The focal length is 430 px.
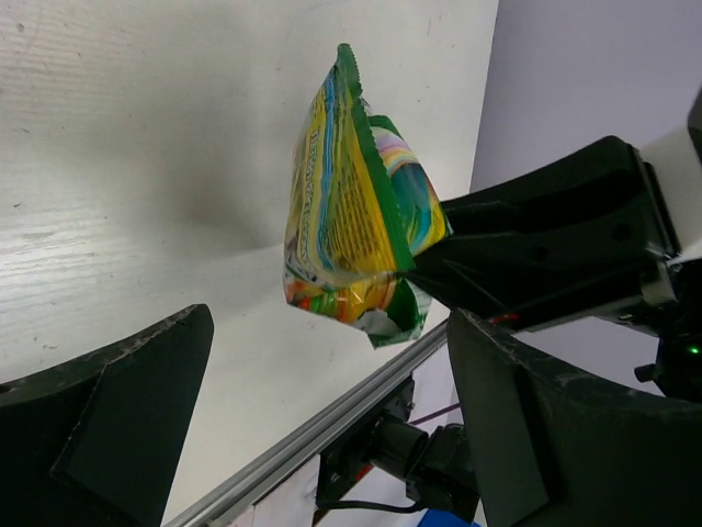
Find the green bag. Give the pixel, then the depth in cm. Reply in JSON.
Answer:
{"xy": [351, 208], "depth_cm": 14.4}

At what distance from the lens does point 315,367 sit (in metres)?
0.394

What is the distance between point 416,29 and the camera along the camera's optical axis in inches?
15.59

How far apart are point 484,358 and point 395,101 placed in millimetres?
336

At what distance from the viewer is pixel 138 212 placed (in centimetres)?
22.1

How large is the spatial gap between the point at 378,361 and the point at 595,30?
49.8 centimetres

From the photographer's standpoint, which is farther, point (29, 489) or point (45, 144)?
point (45, 144)

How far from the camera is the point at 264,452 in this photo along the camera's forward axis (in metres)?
0.363

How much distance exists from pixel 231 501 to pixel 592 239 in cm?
32.1

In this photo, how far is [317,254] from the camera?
164mm

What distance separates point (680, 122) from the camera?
20.24 inches

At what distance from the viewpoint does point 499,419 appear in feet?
0.327

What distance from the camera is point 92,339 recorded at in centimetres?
21.7

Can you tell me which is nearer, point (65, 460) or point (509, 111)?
point (65, 460)

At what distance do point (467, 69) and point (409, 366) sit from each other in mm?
380

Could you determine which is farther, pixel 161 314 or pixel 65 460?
pixel 161 314

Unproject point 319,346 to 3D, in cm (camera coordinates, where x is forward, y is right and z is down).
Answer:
(39.3, -2.1, 7.1)

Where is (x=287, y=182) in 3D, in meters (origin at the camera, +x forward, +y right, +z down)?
(0.306, -0.039, -0.060)
